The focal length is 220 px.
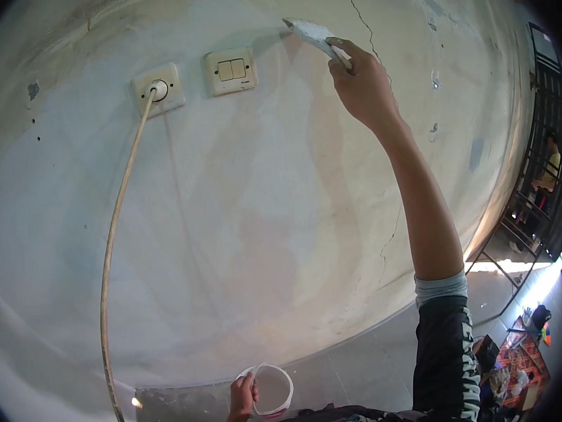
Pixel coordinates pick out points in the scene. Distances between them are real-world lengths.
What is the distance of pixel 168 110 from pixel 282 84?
204 millimetres

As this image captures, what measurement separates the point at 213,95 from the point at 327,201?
1.141 feet

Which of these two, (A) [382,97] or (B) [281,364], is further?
(B) [281,364]

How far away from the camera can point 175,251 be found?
1.499 ft

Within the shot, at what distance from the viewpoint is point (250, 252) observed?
52.4cm

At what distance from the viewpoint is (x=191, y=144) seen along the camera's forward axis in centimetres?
34.5

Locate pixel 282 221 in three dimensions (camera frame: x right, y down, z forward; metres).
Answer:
(0.003, 0.025, 0.504)

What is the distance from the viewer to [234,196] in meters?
0.432

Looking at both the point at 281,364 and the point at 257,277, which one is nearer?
the point at 257,277

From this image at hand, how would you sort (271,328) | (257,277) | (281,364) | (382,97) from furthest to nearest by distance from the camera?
(281,364), (271,328), (257,277), (382,97)

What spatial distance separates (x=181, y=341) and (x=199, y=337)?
3.19 inches

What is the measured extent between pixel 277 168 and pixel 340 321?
3.074ft

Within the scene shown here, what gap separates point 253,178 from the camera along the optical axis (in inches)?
16.75

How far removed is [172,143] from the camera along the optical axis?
13.04 inches

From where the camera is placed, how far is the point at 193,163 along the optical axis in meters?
0.366

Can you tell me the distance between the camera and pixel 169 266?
477mm

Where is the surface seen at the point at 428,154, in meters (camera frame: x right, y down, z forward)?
(0.475, -0.180, 0.558)

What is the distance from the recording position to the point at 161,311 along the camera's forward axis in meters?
0.559

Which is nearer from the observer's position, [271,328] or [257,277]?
[257,277]

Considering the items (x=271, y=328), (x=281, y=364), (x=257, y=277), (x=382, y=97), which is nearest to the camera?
(x=382, y=97)

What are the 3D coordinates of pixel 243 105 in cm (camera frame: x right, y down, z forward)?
(-6.2, -18.3, 34.1)

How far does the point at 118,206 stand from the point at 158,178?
0.689 ft

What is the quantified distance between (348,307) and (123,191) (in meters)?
1.012
